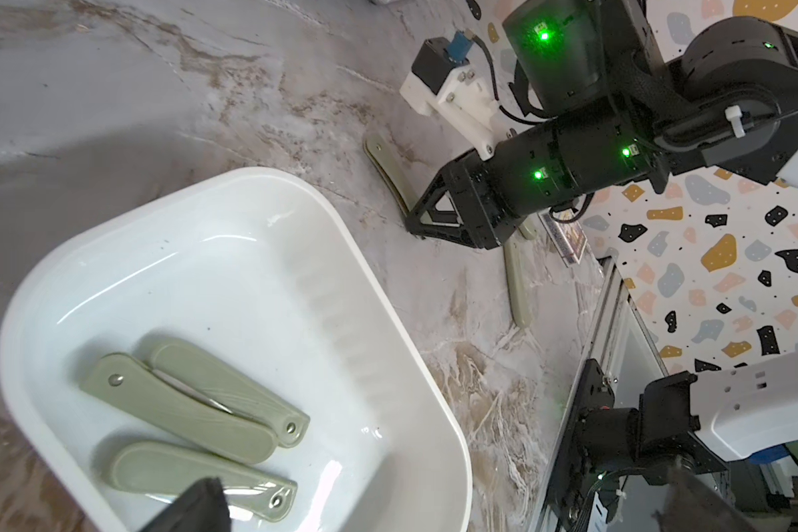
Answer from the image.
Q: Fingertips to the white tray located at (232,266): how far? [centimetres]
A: 22.8 cm
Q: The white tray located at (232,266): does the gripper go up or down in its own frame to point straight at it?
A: down
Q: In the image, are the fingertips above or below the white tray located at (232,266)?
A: below
